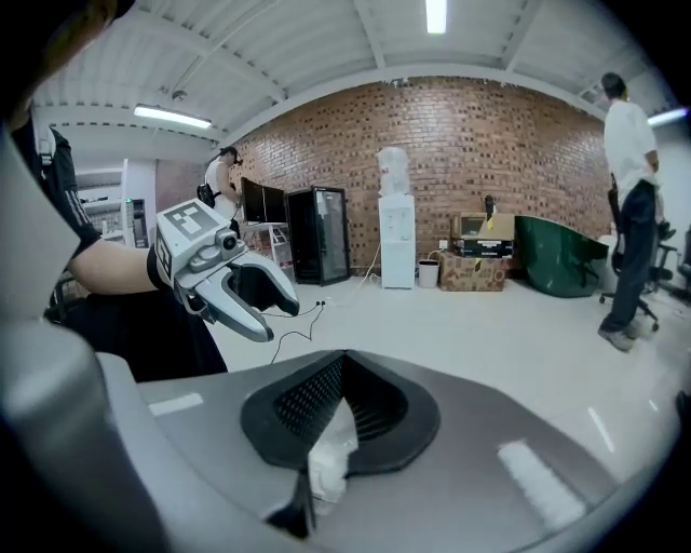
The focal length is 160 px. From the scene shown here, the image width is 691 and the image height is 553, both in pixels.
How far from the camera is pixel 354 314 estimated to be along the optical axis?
3.693 feet

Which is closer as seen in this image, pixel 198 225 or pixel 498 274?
pixel 198 225

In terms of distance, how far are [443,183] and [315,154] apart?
156.7 centimetres

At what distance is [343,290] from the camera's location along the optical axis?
5.323ft

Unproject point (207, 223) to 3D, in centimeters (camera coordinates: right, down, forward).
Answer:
(-17.9, -6.2, 16.9)

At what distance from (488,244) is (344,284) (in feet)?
4.750

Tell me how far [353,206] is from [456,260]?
125.2 cm

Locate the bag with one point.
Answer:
(329,463)

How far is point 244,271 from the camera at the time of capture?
0.197 metres

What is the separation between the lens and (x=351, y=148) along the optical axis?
5.475 ft

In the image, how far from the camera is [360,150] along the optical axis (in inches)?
64.82

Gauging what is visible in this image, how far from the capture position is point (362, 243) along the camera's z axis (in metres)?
1.948

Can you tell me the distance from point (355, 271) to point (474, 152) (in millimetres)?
1957

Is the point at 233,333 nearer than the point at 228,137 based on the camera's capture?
Yes

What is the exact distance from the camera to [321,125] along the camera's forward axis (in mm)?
1688

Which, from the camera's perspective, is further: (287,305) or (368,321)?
(368,321)

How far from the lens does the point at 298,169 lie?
195.4 cm

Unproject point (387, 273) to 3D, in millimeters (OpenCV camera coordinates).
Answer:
(383, 30, 1505)
